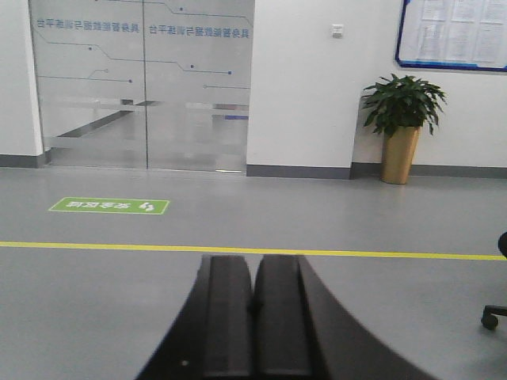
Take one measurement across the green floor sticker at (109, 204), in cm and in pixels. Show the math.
Physical size ≈ 75.3 cm
Opposite edges: (56, 203), (166, 207)
Size in the image = sqrt((166 - 56)^2 + (207 - 203)^2) = 110 px
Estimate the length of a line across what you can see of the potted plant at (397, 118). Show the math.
Physical size ≈ 83.9 cm
Opposite edges: (381, 168), (411, 76)
Size in the image = sqrt((411 - 381)^2 + (168 - 76)^2) = 97 px
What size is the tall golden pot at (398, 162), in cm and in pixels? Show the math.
Physical size ≈ 51.3 cm
Opposite edges: (396, 184), (402, 127)
Size in the image = sqrt((402 - 396)^2 + (184 - 127)^2) = 57 px
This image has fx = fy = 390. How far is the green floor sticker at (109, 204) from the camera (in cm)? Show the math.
Distance from the camera = focal length * physical size / size in the image = 390 * 75.3 / 110 = 267.0 cm
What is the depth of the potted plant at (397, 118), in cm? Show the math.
Distance from the camera = focal length * physical size / size in the image = 390 * 83.9 / 97 = 337.3 cm
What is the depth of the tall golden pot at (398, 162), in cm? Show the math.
Distance from the camera = focal length * physical size / size in the image = 390 * 51.3 / 57 = 351.0 cm
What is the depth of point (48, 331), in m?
1.487
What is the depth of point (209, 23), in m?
3.257
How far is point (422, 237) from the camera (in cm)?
244.8
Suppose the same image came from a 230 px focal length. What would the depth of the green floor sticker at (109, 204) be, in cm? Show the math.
Distance from the camera = focal length * physical size / size in the image = 230 * 75.3 / 110 = 157.4 cm
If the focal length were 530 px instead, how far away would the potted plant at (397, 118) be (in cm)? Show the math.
Distance from the camera = focal length * physical size / size in the image = 530 * 83.9 / 97 = 458.4 cm
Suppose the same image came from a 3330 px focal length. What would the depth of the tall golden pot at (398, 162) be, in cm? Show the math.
Distance from the camera = focal length * physical size / size in the image = 3330 * 51.3 / 57 = 2997.0 cm
